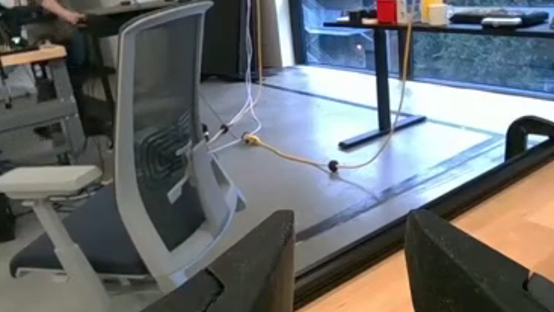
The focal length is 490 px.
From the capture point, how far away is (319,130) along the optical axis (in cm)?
337.0

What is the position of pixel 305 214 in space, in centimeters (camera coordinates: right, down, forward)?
(13.5, 27.0, 225.1)

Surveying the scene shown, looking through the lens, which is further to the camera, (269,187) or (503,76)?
(503,76)

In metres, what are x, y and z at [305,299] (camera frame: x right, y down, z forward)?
(0.024, 0.115, 0.394)

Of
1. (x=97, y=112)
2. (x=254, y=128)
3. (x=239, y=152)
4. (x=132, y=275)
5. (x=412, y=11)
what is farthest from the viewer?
(x=254, y=128)

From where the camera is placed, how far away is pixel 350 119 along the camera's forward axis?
350.4cm

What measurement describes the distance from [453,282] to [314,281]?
338 mm

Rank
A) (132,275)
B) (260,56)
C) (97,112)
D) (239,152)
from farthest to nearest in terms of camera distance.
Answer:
(260,56)
(239,152)
(97,112)
(132,275)

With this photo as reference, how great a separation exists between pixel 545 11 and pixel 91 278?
200.7 cm

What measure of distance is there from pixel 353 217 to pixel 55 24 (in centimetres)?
210.9

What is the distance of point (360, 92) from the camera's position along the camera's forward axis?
4071mm

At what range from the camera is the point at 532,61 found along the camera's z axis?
125.31 inches

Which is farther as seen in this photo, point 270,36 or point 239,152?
point 270,36

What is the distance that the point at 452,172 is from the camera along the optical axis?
8.158 feet

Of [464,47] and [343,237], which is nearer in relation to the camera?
[343,237]

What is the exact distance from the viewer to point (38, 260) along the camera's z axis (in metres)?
1.262

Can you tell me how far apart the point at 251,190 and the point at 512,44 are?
6.925 ft

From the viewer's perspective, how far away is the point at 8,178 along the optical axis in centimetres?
107.5

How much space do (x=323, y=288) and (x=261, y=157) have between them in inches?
102.12

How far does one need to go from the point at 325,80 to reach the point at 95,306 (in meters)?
3.689

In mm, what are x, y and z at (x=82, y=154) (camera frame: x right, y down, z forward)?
(-1113, -10, 2880)

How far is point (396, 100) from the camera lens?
3.532m

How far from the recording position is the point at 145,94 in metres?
1.146
